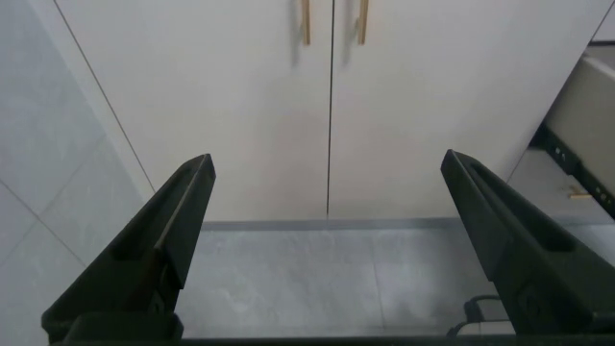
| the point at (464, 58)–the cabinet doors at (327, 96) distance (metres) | 0.225 |
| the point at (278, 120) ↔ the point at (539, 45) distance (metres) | 0.435 |
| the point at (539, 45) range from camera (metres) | 0.478 |
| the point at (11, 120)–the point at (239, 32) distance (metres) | 0.337 |
